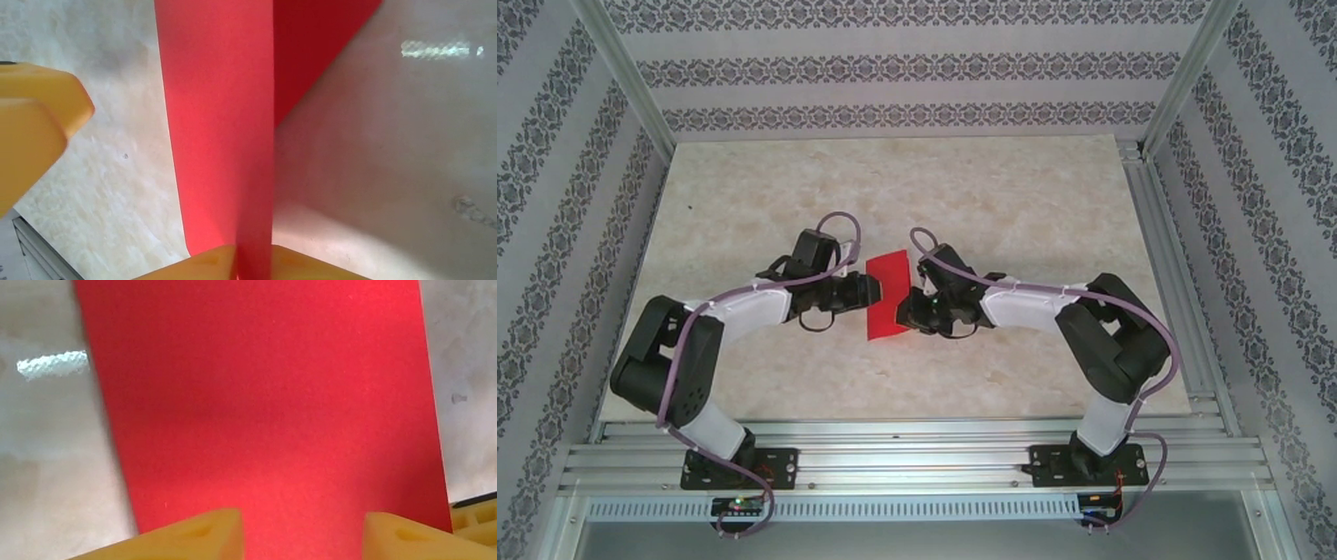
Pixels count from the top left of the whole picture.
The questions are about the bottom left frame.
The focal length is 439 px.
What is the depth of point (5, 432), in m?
0.105
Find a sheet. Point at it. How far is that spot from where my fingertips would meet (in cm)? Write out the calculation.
Where the fingertips would meet: pixel (304, 531), depth ≈ 9.4 cm
Sheet: pixel (242, 324), depth ≈ 12.2 cm
Ahead = object depth - fingertip depth = 12.2 - 9.4 = 2.8 cm
Right of the fingertips ≈ -1.7 cm
Down from the fingertips ≈ -4.7 cm
Total distance = sqrt(ahead^2 + right^2 + down^2) = sqrt(2.8^2 + (-1.7)^2 + (-4.7)^2) = 5.7 cm
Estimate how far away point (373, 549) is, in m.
0.082
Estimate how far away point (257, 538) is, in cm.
12.7
